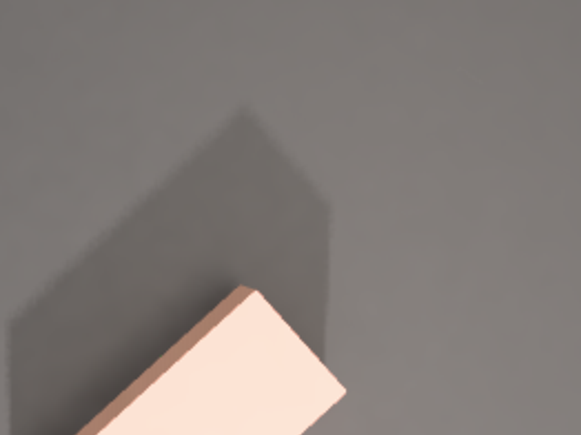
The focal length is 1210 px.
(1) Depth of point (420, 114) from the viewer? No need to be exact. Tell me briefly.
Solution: Estimated at 29 cm.
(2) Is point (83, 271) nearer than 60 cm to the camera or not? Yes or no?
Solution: yes
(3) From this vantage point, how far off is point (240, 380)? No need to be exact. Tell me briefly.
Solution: Maybe 25 cm.
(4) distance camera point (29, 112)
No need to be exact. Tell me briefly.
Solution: It's 27 cm away.
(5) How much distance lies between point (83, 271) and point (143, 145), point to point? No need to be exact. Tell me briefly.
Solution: My estimate is 3 cm.
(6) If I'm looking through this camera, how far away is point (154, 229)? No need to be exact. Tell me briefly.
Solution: Its depth is about 27 cm.
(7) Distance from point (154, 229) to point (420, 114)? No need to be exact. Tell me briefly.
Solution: They're about 7 cm apart.
